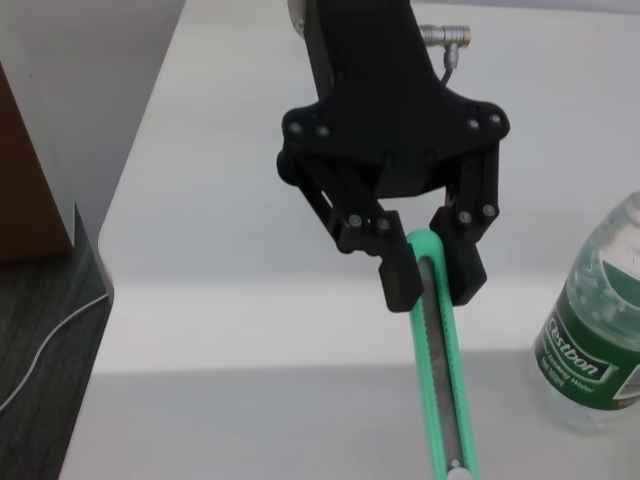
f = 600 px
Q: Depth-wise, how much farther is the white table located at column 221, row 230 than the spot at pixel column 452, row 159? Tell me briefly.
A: Close to 21.1 cm.
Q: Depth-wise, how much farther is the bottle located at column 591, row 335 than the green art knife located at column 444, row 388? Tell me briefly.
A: Close to 7.7 cm.
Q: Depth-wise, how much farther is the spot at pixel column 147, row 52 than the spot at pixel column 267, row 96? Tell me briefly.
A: Close to 19.1 cm.
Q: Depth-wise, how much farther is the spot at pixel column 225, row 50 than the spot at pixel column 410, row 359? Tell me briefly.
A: Close to 24.1 cm.
